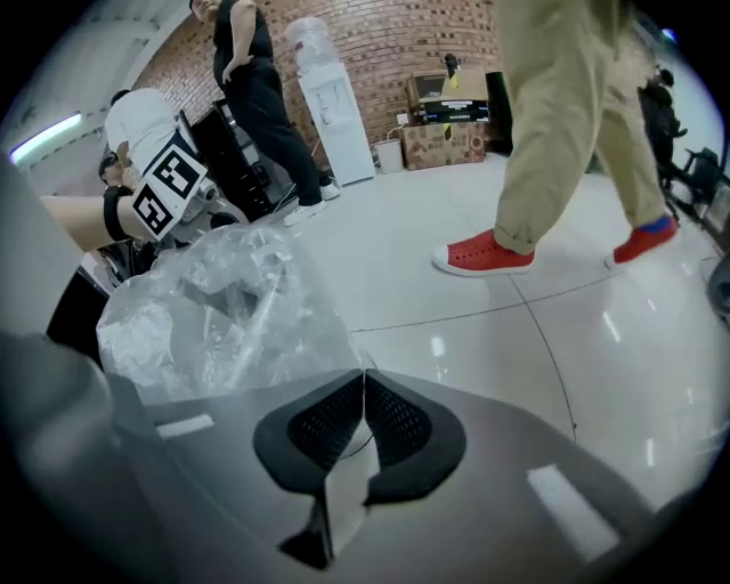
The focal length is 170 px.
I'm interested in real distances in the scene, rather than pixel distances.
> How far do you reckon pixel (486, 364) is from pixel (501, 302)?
155 millimeters.
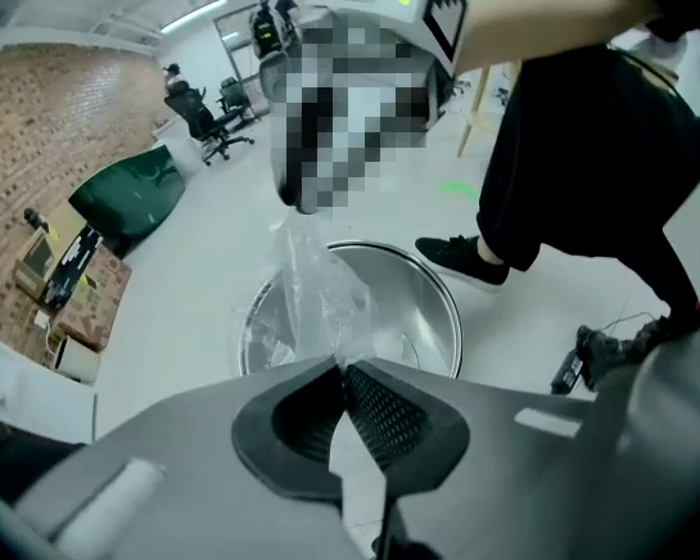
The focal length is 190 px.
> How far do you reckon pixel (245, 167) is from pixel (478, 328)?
1909 millimeters.
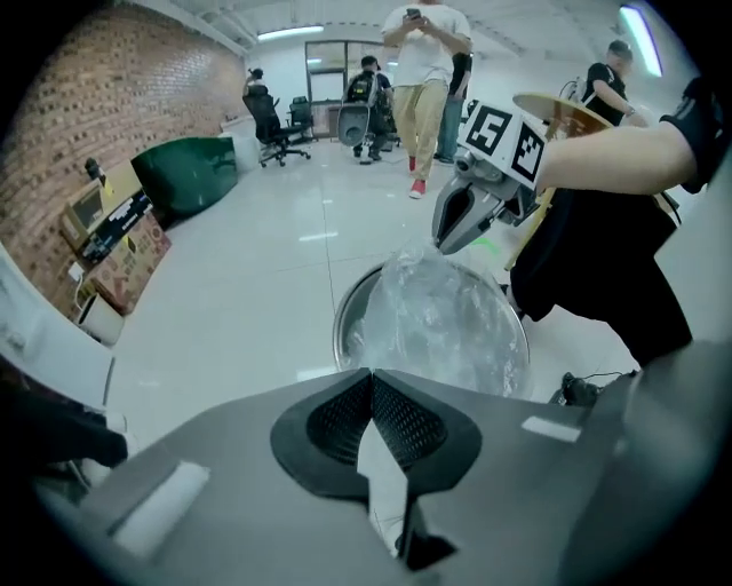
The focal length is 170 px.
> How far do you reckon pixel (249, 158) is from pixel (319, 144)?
1706 millimeters.
